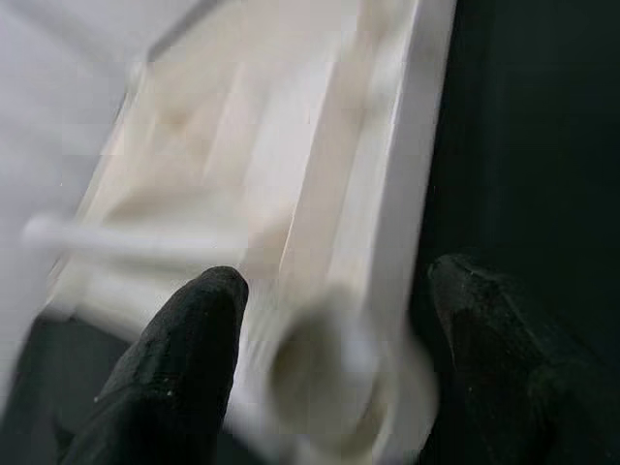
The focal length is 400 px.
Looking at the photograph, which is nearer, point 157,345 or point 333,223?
point 157,345

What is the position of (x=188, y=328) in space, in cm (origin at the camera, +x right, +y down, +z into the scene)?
(-2.3, 1.7, 7.0)

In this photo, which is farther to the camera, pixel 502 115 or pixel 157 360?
pixel 502 115

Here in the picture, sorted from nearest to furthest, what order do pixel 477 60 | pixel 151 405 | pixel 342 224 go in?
pixel 151 405
pixel 342 224
pixel 477 60

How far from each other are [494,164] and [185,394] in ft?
0.551

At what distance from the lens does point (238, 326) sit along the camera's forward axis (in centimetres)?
9.3

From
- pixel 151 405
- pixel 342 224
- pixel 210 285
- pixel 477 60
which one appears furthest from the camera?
pixel 477 60

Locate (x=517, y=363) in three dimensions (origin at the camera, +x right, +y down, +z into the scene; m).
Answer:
(0.033, 0.021, 0.064)

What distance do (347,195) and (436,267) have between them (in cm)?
7.6

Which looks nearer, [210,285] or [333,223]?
[210,285]

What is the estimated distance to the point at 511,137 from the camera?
18.2 centimetres

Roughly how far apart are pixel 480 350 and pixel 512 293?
0.013 m

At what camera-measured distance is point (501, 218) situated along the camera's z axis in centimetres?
16.9

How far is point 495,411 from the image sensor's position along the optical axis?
0.233ft

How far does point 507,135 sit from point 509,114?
1.1cm

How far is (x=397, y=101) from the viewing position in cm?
16.9

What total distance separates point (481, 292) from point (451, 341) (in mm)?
20

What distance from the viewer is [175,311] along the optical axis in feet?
0.243

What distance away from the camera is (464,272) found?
82 mm

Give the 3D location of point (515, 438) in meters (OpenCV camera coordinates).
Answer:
(0.033, 0.034, 0.066)

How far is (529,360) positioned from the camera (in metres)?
0.062

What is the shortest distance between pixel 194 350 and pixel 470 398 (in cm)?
5.6

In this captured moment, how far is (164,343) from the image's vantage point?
0.219 ft
